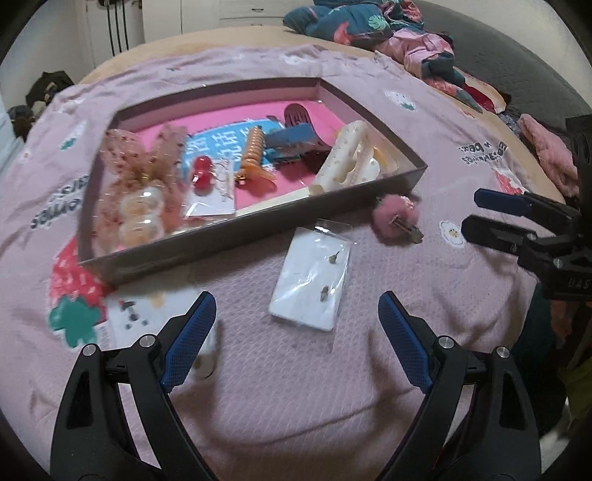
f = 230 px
> Depth estimate for the pink fluffy hair clip at (396,218), please. In centimetres, please. Digits only.
16.2
> Where along the depth axis is the shallow brown box at (259,231), counting from the camera, in centimetres? Digits only.
15.0
> Looking at this photo, what's the depth of the surface at (464,288), in centimetres? Digits only.
15.9
> Give me the depth of the surface at (293,276). In centimetres, please. Digits only.
13.9
> Please tell me whether the surface at (226,363) or the surface at (116,172) is farther from the camera.
surface at (116,172)
> Give me the range from the camera to the surface at (122,99). In centimetres, please. Digits only.
25.9
